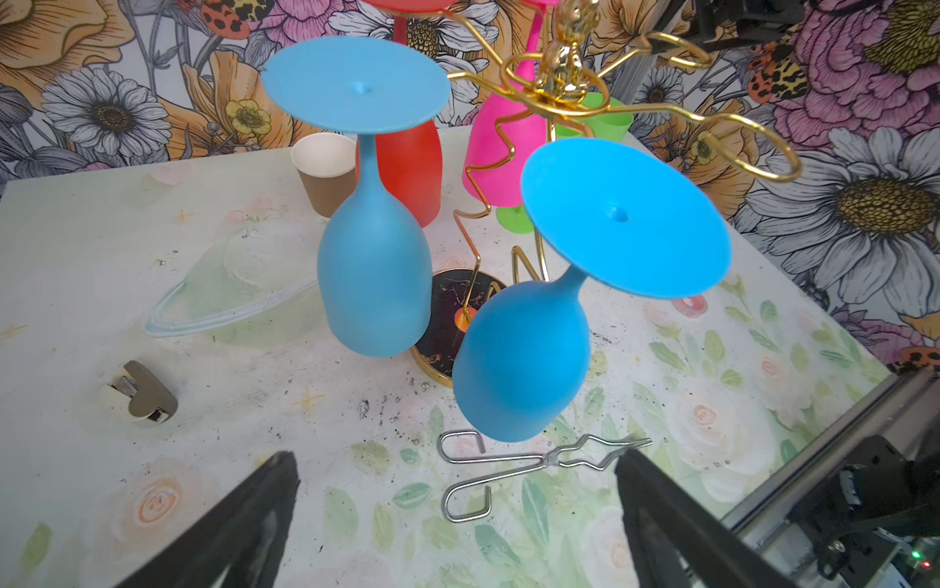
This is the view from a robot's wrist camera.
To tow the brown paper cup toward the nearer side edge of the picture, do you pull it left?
yes
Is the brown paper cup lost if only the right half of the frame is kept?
yes
